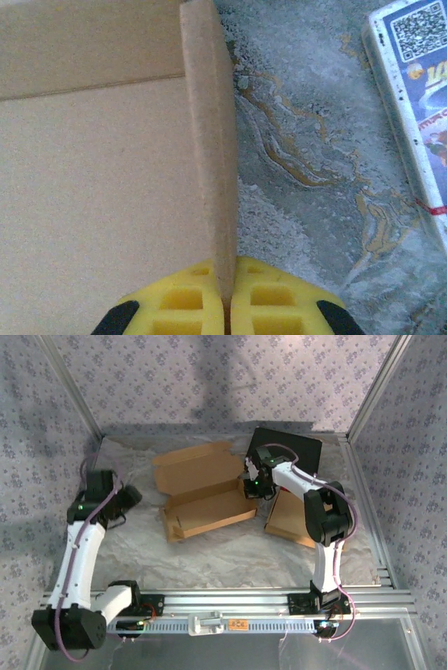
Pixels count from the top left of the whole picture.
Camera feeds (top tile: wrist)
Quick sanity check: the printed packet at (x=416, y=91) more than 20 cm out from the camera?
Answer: No
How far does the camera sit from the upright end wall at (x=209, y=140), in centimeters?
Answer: 6.1
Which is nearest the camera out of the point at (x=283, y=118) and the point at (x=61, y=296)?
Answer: point at (x=283, y=118)
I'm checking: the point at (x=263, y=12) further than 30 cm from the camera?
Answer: No
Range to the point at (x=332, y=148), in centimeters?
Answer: 11.6
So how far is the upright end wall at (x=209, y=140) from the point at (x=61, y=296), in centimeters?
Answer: 15.0
